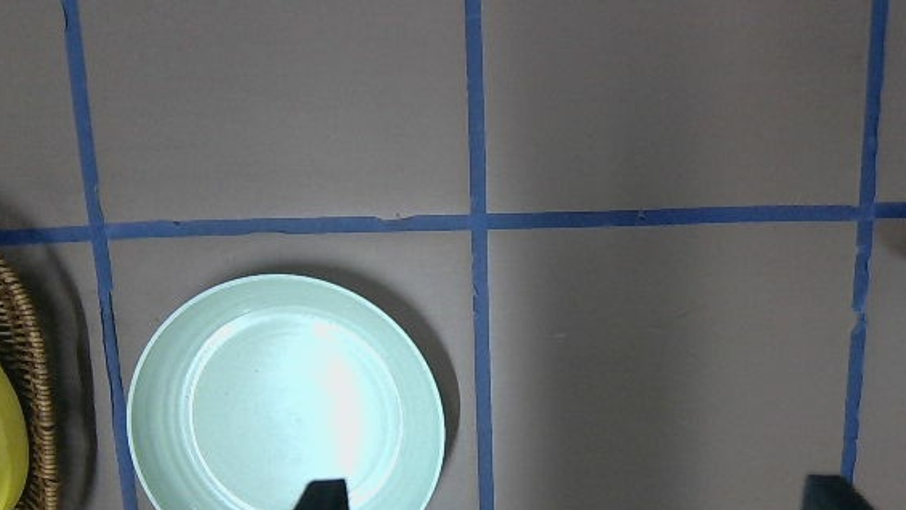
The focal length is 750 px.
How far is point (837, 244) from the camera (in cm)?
46.4
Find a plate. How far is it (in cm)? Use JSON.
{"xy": [276, 384], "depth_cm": 47.9}
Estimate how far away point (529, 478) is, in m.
0.495
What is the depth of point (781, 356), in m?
0.477
